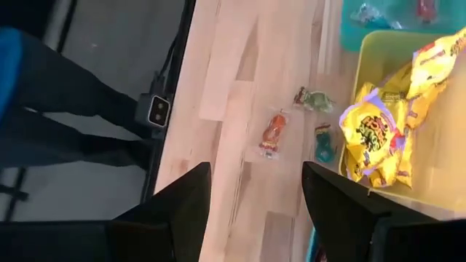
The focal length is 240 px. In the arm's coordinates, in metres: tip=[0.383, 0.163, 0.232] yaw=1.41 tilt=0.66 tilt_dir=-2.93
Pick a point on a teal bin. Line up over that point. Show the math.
Teal bin: pixel (450, 22)
Spot straight below the gripper: (290, 185)
Gap right in the picture ≈ 0.225 m
Gap up in the picture ≈ 0.217 m
Picture right, in the arm's axes = (cos(yaw), sin(yaw)) = (cos(1.41), sin(1.41)) = (0.160, 0.987)
Picture up, in the arm's axes = (-sin(yaw), cos(yaw)) = (-0.987, 0.160)
Move = gap right · picture right + gap up · picture up = 0.225 · (0.160, 0.987) + 0.217 · (-0.987, 0.160) = (-0.178, 0.257) m
Target = tip + move = (0.383, 0.163) + (-0.178, 0.257) = (0.205, 0.420) m
Length of the move = √((-0.178)² + 0.257²) = 0.313 m
Lined up before moving (within 0.02 m)? 0.313 ≥ 0.02, so no
